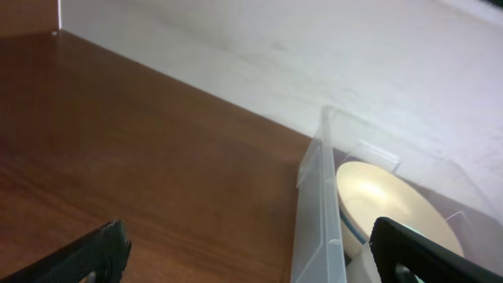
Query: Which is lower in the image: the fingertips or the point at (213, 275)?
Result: the point at (213, 275)
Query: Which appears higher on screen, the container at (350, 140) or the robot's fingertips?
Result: the container at (350, 140)
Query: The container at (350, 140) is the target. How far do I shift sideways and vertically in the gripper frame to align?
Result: 7.3 inches to the right, 5.5 inches down
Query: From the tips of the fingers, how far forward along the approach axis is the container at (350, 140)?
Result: ~14.5 inches
